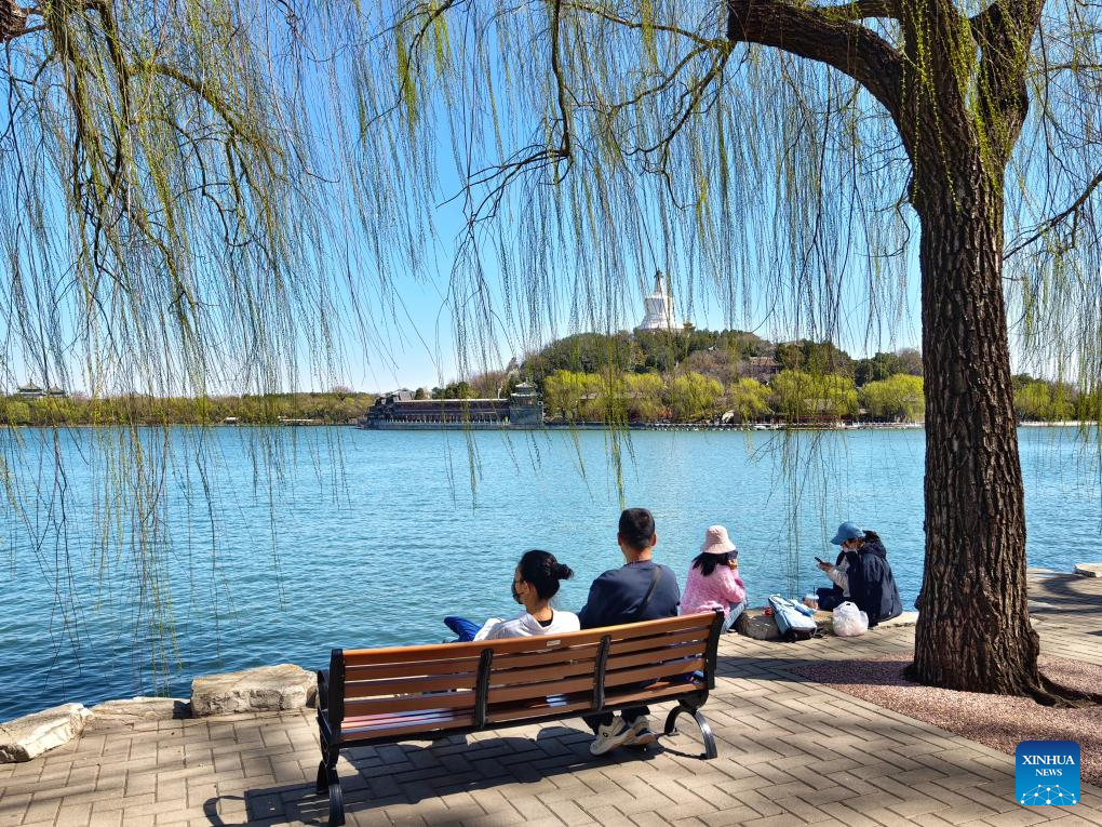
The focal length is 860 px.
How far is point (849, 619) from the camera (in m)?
6.875
